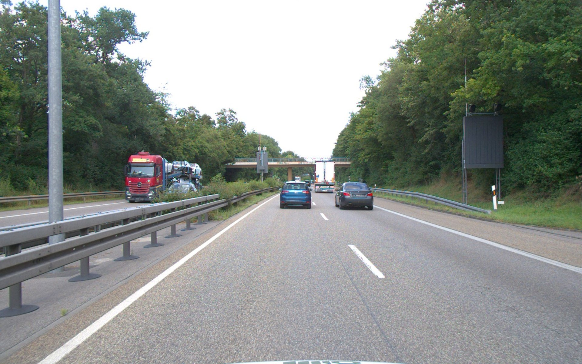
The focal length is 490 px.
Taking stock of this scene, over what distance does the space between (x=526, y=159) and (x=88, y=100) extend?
37.2m

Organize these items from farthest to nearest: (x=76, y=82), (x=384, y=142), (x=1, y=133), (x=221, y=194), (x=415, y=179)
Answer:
(x=384, y=142)
(x=415, y=179)
(x=76, y=82)
(x=1, y=133)
(x=221, y=194)

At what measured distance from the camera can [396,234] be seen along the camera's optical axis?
14741 mm

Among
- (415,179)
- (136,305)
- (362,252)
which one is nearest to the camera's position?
(136,305)

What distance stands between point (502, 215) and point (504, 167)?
27.1ft

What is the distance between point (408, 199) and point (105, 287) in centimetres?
3130

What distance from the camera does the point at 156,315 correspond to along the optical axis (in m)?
5.78

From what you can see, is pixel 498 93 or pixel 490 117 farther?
pixel 490 117

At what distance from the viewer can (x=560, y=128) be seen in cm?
2196

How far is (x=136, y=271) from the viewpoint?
28.3 feet

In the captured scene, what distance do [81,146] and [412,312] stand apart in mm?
43210

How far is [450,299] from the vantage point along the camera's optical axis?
6.60 m

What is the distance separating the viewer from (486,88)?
23934 millimetres

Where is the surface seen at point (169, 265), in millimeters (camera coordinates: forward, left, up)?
(9131, 2348, -1531)

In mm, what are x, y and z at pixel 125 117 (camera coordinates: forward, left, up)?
(53962, 18815, 6448)

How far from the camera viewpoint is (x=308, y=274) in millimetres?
8167

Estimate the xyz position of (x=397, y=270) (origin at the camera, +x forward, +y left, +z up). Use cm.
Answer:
(875, -183, -155)

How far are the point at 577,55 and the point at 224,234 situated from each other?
602 inches

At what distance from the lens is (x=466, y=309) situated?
20.0 feet

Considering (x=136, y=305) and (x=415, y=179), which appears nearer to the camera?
(x=136, y=305)

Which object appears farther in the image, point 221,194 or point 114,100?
point 114,100

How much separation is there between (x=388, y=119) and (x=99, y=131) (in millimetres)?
27304

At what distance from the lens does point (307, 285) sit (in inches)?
297
